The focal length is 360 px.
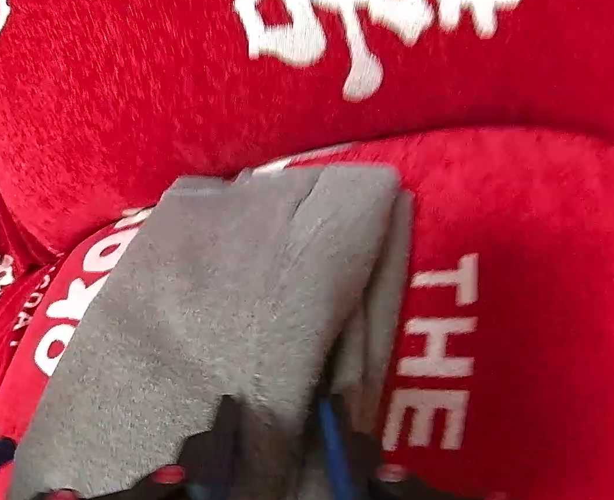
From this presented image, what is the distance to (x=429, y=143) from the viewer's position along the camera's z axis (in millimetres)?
256

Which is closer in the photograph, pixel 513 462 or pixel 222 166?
pixel 513 462

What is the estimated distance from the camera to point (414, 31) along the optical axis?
189 millimetres

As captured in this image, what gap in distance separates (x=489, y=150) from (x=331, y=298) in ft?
0.57

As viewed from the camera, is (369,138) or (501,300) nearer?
(501,300)

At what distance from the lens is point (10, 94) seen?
26.9cm

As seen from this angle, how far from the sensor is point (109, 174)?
32.9cm

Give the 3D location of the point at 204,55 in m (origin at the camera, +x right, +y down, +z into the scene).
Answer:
(-0.069, -0.144, 0.226)

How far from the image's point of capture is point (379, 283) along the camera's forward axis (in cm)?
17.2

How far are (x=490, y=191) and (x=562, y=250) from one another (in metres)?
0.06

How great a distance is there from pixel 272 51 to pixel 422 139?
128 mm

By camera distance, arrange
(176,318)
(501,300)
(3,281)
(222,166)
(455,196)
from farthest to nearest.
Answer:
(3,281)
(222,166)
(455,196)
(176,318)
(501,300)

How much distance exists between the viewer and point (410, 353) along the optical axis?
15.6 centimetres

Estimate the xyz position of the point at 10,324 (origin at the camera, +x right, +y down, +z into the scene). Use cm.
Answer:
(-51.7, 10.5, 46.0)

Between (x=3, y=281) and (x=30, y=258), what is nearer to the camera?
(x=30, y=258)

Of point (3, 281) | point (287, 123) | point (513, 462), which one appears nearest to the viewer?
point (513, 462)

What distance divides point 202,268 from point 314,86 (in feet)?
0.48

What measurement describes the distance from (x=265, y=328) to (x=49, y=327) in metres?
0.35

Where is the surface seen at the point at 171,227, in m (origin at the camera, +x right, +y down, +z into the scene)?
(-0.102, -0.019, 0.260)

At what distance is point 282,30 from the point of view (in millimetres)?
205

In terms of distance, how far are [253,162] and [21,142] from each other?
0.28 m

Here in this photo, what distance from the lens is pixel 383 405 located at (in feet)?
0.47

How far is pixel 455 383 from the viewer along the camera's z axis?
0.14 m
